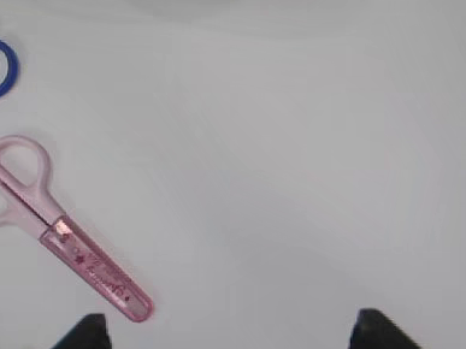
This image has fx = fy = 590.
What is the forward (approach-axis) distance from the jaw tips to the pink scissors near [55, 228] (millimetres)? 178
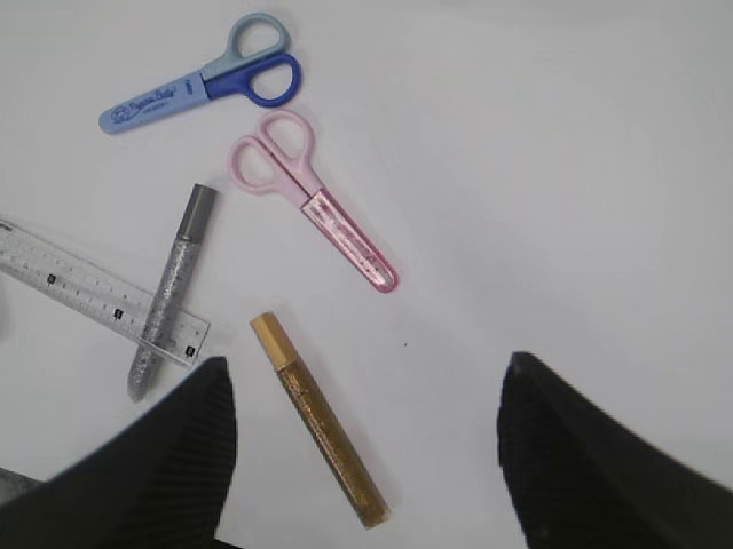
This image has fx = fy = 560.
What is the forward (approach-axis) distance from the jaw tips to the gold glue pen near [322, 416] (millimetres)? 143
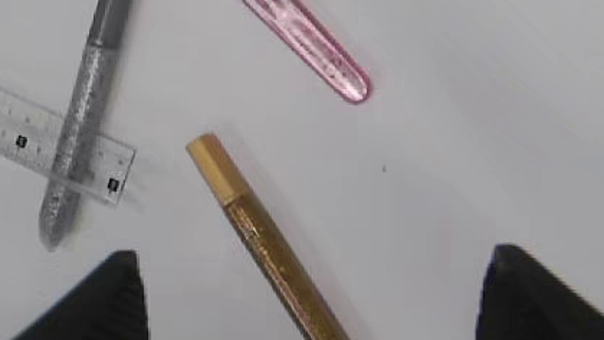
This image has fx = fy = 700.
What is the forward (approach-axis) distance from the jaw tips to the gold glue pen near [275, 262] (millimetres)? 153
